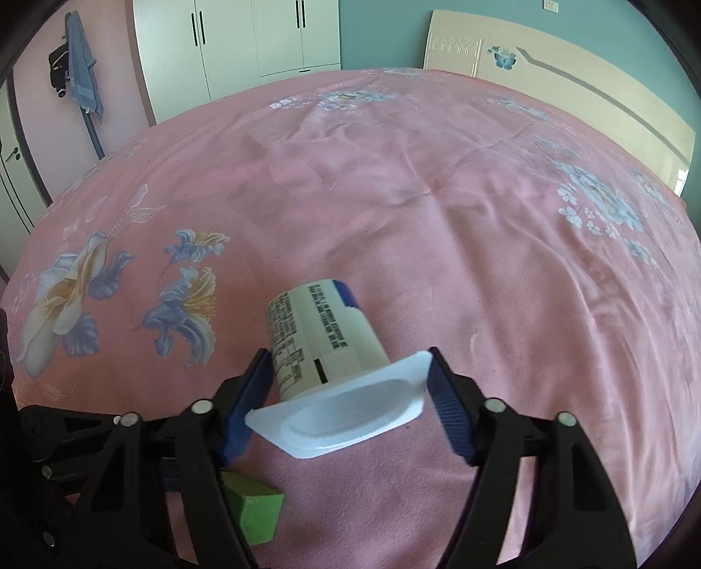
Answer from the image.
From the look of it, pixel [525, 177] is 0.277 m from the camera.
Seen from the camera, of pixel [384, 231] and pixel [344, 465] the further one is pixel [384, 231].
Between pixel [177, 370] and pixel [265, 461], the object deeper in the scene is pixel [177, 370].
Along the camera's viewing axis, pixel [255, 284] is 0.169 m out.
In the real scene, pixel [525, 177] and pixel [344, 465] are separated by 0.371 m, point to point.
The z-distance from the camera to pixel [220, 74] is 1.216 m.
Pixel [255, 284] and pixel [265, 461] sit about 0.109 m from each other.
